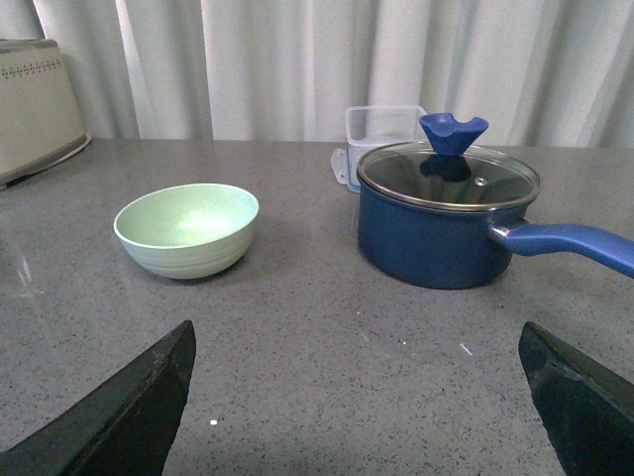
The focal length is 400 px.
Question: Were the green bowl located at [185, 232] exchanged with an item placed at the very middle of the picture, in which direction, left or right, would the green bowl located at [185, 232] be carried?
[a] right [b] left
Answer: a

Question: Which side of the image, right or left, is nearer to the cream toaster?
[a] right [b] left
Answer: b

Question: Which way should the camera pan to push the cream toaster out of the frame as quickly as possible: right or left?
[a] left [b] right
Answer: b

